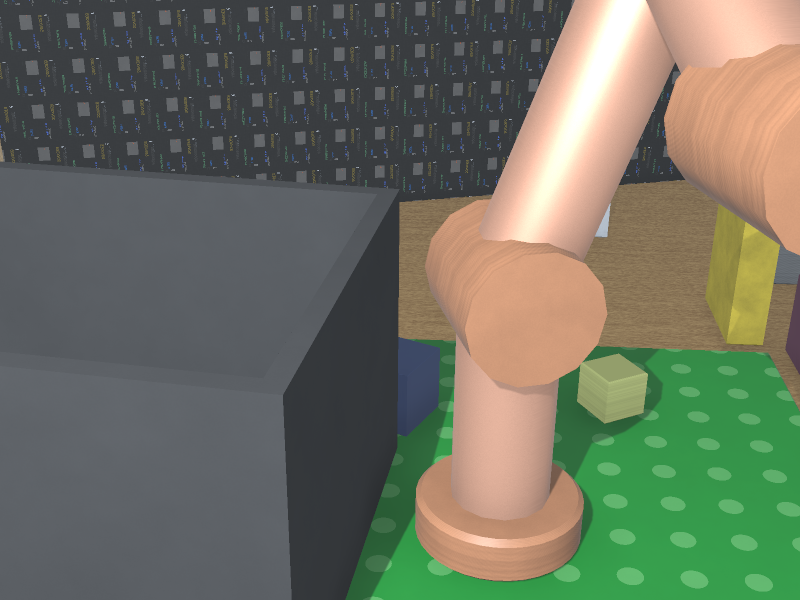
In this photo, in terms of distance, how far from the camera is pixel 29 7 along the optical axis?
3511 millimetres

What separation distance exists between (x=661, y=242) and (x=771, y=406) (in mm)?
2936

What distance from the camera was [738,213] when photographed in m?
0.507

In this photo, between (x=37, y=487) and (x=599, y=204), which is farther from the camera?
(x=599, y=204)

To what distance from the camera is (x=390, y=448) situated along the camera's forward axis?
0.820 metres

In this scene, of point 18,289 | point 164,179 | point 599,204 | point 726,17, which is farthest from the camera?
point 18,289

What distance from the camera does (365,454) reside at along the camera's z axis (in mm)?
717

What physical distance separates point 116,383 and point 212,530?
0.299 feet

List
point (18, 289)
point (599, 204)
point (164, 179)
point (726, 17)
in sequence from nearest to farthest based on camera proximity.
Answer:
1. point (726, 17)
2. point (599, 204)
3. point (164, 179)
4. point (18, 289)

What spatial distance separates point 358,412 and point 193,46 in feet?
10.628

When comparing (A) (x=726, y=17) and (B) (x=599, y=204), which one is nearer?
(A) (x=726, y=17)

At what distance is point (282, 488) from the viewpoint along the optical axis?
51.6 centimetres

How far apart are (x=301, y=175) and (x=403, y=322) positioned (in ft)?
3.450

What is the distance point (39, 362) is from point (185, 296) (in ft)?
0.975

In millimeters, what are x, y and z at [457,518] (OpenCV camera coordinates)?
(39, 147, 713)

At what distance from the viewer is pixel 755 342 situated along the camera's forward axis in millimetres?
3048

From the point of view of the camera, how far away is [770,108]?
1.517 feet

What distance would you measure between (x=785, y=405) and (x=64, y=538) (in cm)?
63.0

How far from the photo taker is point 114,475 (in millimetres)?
532

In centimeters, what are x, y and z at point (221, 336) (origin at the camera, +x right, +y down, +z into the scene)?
(-13.9, 2.8, 82.5)

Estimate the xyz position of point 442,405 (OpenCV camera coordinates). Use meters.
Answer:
(0.037, 0.091, 0.915)

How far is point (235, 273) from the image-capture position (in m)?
0.799

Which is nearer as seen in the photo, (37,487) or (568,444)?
(37,487)
